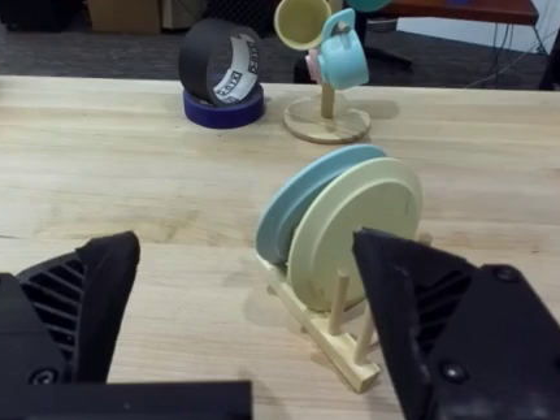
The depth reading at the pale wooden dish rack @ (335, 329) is 0.32 meters.
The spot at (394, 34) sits 3.15 meters from the camera.
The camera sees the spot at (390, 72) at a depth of 2.70 meters.
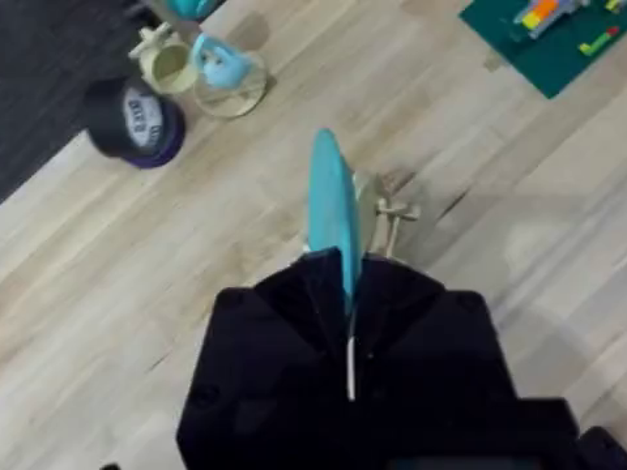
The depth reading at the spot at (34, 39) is 1.80 meters.
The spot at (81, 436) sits 0.61 meters from the camera.
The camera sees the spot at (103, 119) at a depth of 0.56 meters.
